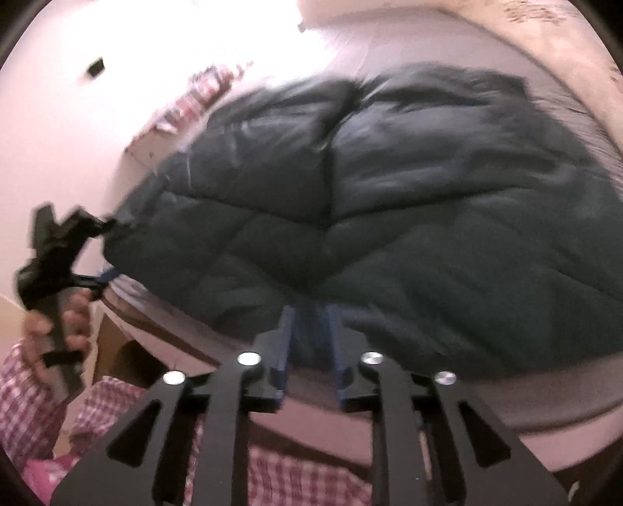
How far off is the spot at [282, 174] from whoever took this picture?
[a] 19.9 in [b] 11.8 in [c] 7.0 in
[c] 7.0 in
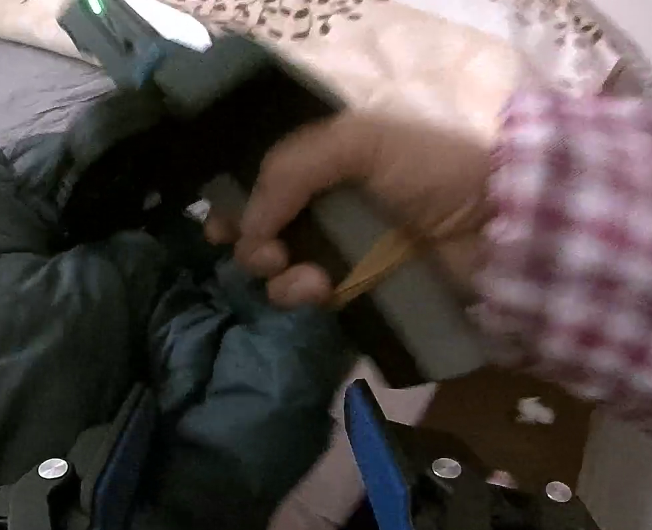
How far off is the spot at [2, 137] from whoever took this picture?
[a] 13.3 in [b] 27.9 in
[a] 13.3 in
